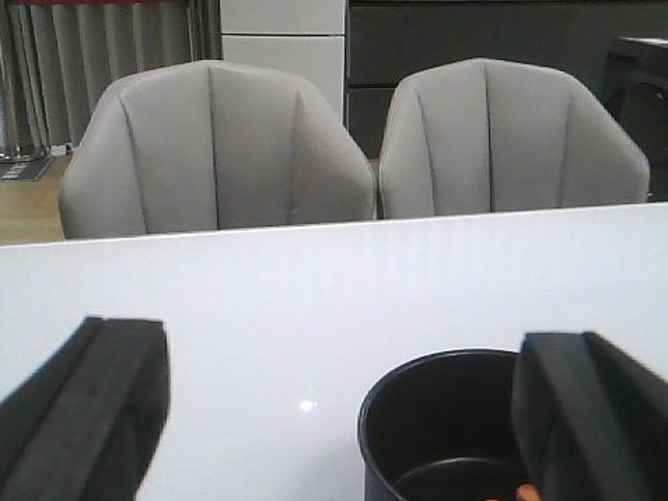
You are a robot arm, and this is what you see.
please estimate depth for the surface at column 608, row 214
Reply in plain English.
The camera sees the surface at column 608, row 214 at a depth of 37.6 inches.
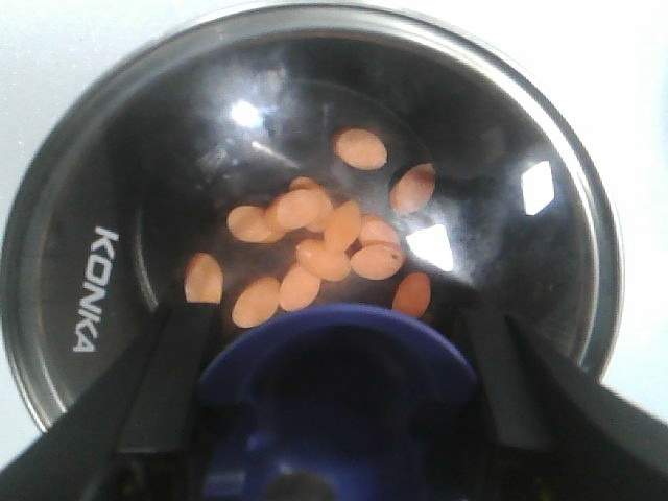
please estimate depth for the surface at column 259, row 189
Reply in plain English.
The camera sees the surface at column 259, row 189 at a depth of 9.1 inches.
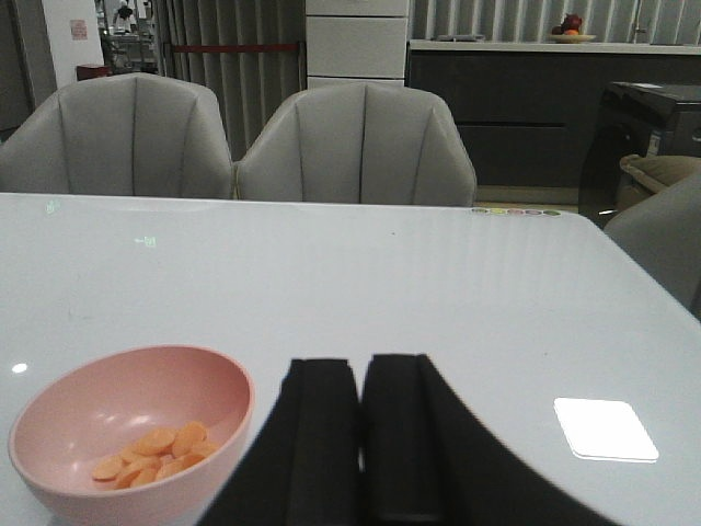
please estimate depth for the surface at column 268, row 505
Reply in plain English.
The camera sees the surface at column 268, row 505 at a depth of 2.6 inches.
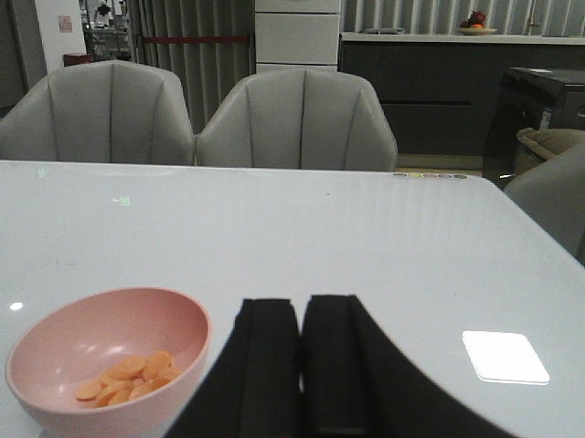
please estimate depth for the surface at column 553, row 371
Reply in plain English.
The camera sees the surface at column 553, row 371 at a depth of 14.9 inches.
